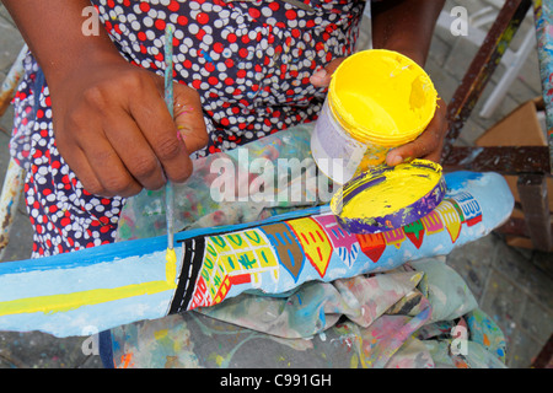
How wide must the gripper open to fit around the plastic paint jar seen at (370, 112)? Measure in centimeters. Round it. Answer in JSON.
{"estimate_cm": 7}
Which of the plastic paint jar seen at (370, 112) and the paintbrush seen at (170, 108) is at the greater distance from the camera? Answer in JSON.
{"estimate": "plastic paint jar"}
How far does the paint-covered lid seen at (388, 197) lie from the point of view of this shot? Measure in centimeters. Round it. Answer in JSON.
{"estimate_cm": 53}
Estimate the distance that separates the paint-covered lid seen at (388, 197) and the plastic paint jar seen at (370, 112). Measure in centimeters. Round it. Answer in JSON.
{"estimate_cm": 8}
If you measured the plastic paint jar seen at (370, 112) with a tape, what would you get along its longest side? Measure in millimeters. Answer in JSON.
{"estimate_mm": 104}
